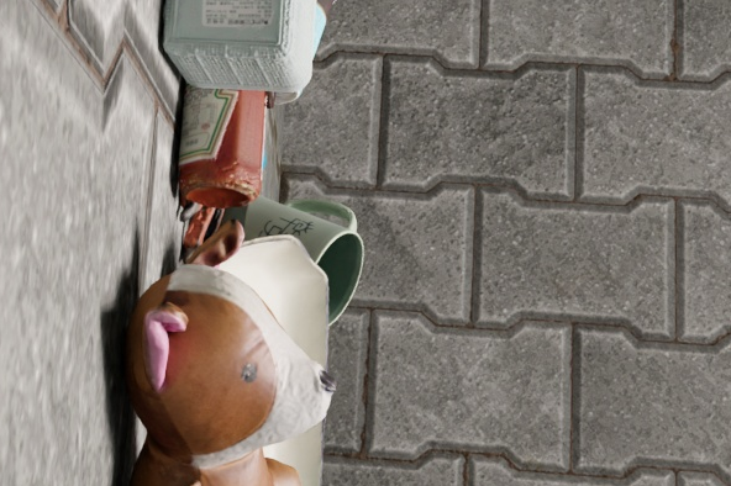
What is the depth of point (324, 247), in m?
0.869
